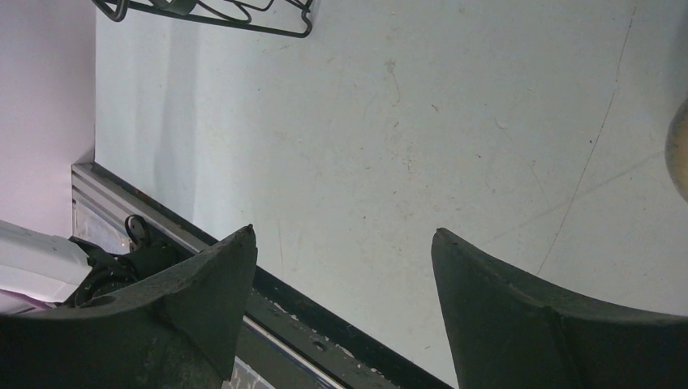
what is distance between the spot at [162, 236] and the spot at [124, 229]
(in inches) 4.4 in
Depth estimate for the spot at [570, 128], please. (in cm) 25.2 cm
